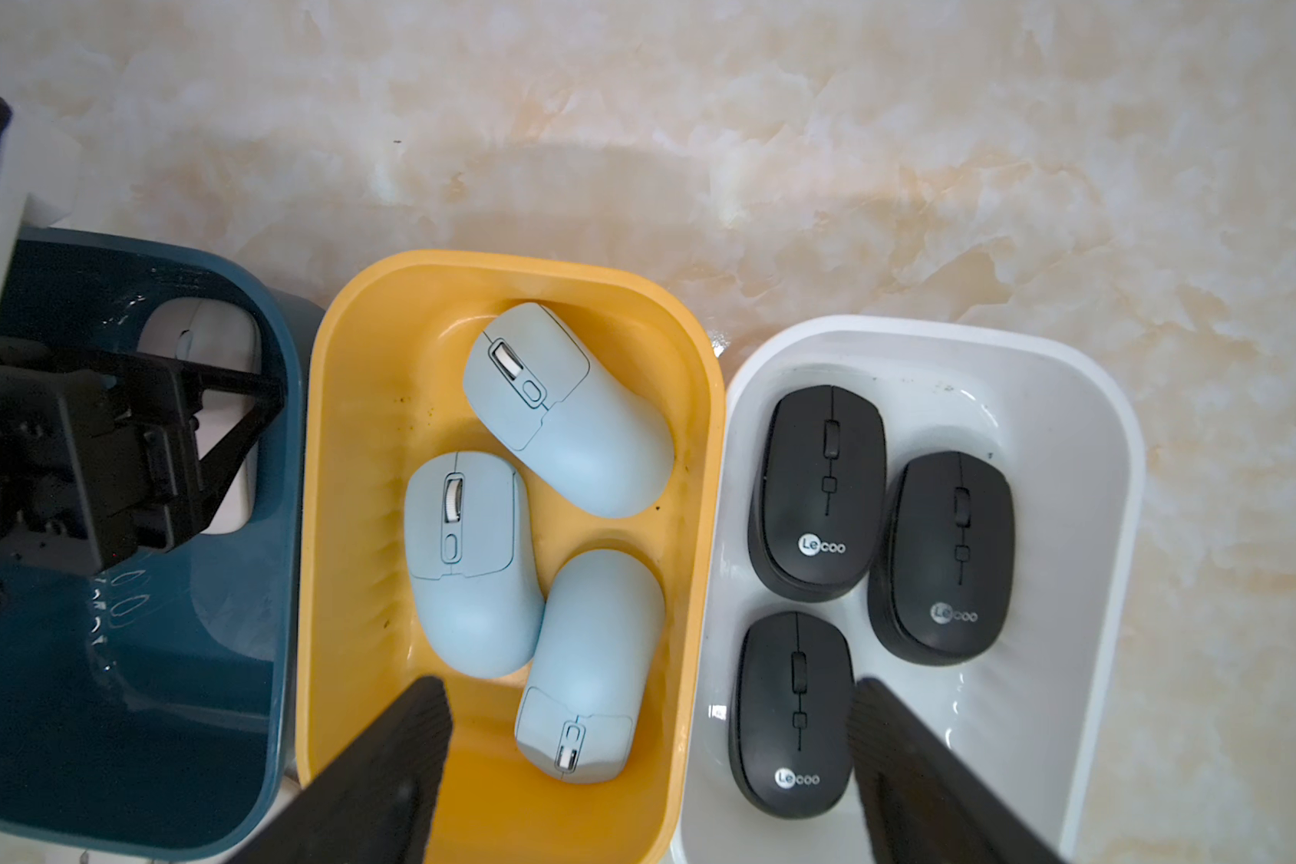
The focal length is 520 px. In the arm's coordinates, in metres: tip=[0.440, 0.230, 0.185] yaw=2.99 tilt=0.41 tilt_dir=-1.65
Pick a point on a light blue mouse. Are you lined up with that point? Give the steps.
Light blue mouse: at (468, 527)
Going straight down, the gripper lands at: (663, 514)
Gap right in the picture ~ -0.089 m
Gap up in the picture ~ 0.000 m
Picture right, in the arm's axes = (cos(yaw), sin(yaw)) = (cos(2.99), sin(2.99)) = (-0.989, 0.151)
Picture up, in the arm's axes = (-sin(yaw), cos(yaw)) = (-0.151, -0.989)
Move = gap right * picture right + gap up * picture up = -0.089 * (-0.989, 0.151) + 0.000 * (-0.151, -0.989) = (0.088, -0.013) m
New position = tip + move = (0.440, 0.230) + (0.088, -0.013) = (0.528, 0.217) m
Length of the move = sqrt(0.088**2 + (-0.013)**2) = 0.089 m
Lined up (within 0.02 m)? 0.089 >= 0.02, so no
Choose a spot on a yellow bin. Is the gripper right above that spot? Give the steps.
Yellow bin: at (529, 834)
Going straight down, the gripper lands at: (663, 514)
Gap right in the picture ~ -0.059 m
Gap up in the picture ~ -0.130 m
Picture right, in the arm's axes = (cos(yaw), sin(yaw)) = (cos(2.99), sin(2.99)) = (-0.989, 0.151)
Picture up, in the arm's axes = (-sin(yaw), cos(yaw)) = (-0.151, -0.989)
Move = gap right * picture right + gap up * picture up = -0.059 * (-0.989, 0.151) + (-0.130) * (-0.151, -0.989) = (0.078, 0.120) m
New position = tip + move = (0.440, 0.230) + (0.078, 0.120) = (0.518, 0.350) m
Length of the move = sqrt(0.078**2 + 0.120**2) = 0.143 m
Lined up (within 0.02 m)? 0.143 >= 0.02, so no
